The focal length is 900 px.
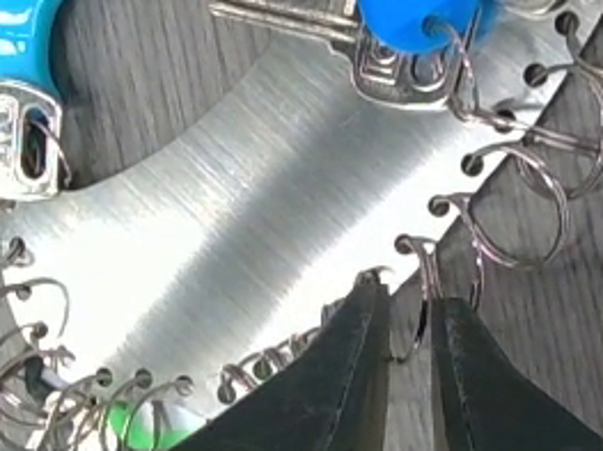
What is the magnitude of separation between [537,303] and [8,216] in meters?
0.119

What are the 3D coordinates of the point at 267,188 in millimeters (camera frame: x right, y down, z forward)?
(-6, -7, 178)

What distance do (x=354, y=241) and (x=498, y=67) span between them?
0.042 m

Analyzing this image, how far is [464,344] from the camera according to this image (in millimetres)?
115

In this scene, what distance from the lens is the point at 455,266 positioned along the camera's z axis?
0.162 m

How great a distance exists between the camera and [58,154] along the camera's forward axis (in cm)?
19.4

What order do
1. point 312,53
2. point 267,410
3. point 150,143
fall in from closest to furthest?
point 267,410 < point 312,53 < point 150,143

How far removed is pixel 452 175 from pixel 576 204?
23 mm

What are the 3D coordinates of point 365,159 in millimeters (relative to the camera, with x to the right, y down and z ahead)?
(12, -12, 167)

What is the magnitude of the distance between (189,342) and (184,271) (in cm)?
1.5

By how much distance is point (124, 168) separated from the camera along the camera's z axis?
0.194m

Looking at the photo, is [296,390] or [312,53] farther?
[312,53]

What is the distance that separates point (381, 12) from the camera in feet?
0.497

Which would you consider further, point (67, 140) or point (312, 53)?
point (67, 140)

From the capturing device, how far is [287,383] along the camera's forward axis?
0.103 meters

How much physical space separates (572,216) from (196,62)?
0.266ft

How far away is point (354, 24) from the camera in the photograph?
16.4cm

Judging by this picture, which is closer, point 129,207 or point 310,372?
point 310,372

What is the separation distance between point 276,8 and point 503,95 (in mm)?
48

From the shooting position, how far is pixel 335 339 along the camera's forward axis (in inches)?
4.73

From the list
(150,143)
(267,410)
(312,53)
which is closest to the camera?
(267,410)

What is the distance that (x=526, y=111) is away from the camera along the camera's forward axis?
0.151 m

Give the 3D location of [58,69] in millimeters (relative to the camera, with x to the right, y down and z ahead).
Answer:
(-51, -33, 199)
